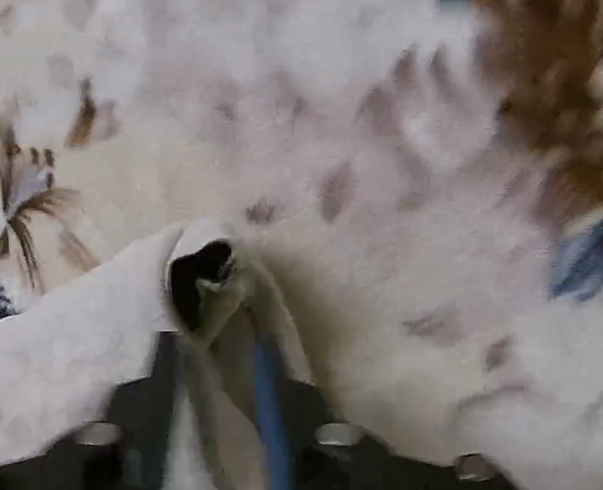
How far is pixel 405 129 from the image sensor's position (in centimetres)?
16.6

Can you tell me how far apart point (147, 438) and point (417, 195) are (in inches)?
5.03

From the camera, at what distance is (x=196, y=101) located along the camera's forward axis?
7.14 inches

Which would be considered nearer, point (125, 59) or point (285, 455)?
point (285, 455)

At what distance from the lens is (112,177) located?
0.194 meters

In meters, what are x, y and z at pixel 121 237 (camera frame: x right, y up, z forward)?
(-0.081, 0.003, 0.195)

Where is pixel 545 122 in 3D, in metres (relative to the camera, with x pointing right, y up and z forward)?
(0.097, 0.045, 0.154)

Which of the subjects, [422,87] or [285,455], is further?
[422,87]

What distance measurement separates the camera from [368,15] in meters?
0.165

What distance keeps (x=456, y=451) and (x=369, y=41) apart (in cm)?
16.6

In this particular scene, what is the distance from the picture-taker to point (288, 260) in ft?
0.579

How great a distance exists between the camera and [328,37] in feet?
0.554

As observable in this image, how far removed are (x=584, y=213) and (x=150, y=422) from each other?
0.534 ft

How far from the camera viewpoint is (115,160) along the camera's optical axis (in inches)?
7.57

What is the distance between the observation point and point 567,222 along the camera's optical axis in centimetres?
15.3

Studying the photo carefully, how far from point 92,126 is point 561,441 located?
0.836 feet

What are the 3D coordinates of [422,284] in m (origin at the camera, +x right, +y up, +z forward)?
(0.046, -0.015, 0.167)

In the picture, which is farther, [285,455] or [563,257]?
[563,257]

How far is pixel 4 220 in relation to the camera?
0.213 metres

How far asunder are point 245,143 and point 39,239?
12.2 cm

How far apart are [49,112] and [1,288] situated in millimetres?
106
